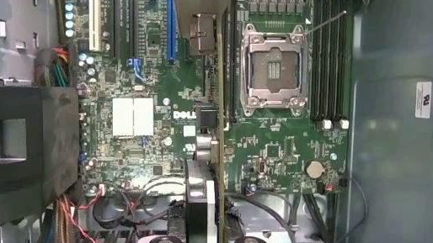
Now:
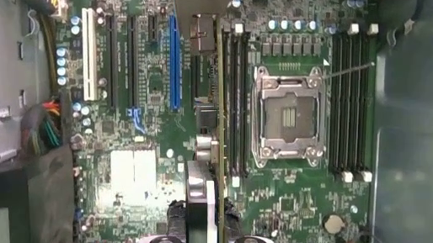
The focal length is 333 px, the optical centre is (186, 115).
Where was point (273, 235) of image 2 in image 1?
[259, 177]
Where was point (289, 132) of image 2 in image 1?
[274, 83]
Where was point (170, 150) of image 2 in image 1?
[166, 99]
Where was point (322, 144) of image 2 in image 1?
[304, 95]
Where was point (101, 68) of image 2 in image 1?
[105, 23]
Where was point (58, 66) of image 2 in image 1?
[66, 20]
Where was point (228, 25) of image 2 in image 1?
out of view
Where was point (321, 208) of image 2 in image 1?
[303, 155]
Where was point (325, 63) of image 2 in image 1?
[307, 22]
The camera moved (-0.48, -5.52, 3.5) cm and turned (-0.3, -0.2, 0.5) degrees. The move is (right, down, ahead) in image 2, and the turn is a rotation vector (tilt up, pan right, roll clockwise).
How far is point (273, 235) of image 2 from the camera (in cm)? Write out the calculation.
Same point in image 1: (259, 177)
Lens distortion: small
Corrected for the turn = (259, 177) rotated by (0.3, 0.2, -0.5) degrees = (261, 175)
Disparity in y = 175 − 235 = -60 px
Pixels from centre = 175 − 115 = 60 px
Depth = (focal length × move down − pixels from centre × move ahead) ÷ disparity = (333 × (-5.52) − 60 × 3.5) ÷ (-60) = (-1838.16 − 210) ÷ (-60) = -2048.16 ÷ (-60) = 34.1 cm
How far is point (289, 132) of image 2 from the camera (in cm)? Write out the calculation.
Same point in image 1: (274, 83)
Lens distortion: small
Corrected for the turn = (274, 83) rotated by (0.3, 0.2, -0.5) degrees = (275, 80)
Disparity in y = 80 − 132 = -52 px
Pixels from centre = 80 − 115 = -35 px
Depth = (focal length × move down − pixels from centre × move ahead) ÷ disparity = (333 × (-5.52) − (-35) × 3.5) ÷ (-52) = (-1838.16 − (-122.5)) ÷ (-52) = -1715.66 ÷ (-52) = 33.0 cm
